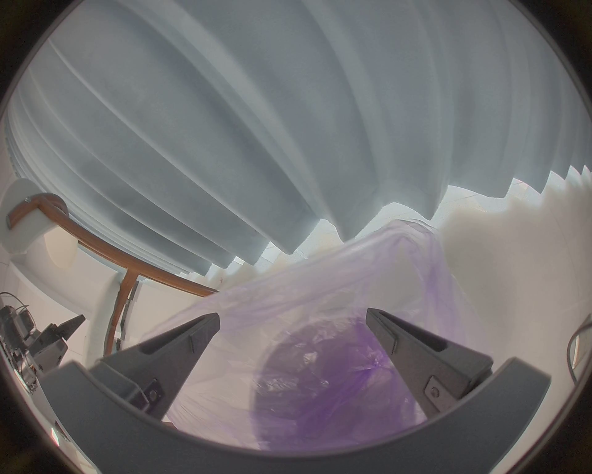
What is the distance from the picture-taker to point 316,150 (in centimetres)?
21.6

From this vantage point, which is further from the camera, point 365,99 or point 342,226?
point 342,226

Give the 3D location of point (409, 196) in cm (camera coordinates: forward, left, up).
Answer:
(34.0, -28.3, 9.8)

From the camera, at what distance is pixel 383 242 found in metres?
0.37

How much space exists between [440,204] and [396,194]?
11.3cm

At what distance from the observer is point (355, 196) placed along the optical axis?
31.7 cm

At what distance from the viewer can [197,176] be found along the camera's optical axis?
0.26m

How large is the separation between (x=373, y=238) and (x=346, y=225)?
0.10 m

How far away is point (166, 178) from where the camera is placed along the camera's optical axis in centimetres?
32.0

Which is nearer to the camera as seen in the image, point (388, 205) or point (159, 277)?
point (159, 277)

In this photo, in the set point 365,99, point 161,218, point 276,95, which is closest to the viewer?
point 276,95

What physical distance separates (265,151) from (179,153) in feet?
0.55

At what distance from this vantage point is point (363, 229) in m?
0.42

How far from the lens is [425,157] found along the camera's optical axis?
21.9 centimetres

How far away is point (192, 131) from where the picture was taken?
22.0 cm

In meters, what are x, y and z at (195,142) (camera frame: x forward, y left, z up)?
(0.231, 0.177, 0.167)

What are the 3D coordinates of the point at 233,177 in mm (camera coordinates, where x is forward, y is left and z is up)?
(300, 123, 119)

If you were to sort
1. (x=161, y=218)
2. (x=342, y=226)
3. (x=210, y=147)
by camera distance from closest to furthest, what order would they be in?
(x=210, y=147)
(x=342, y=226)
(x=161, y=218)

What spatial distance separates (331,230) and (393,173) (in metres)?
0.24

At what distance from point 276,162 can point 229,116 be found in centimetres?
13.6

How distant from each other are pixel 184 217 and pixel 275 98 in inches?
14.84

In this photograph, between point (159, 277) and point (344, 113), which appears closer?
point (344, 113)

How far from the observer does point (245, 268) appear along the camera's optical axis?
64.4 centimetres
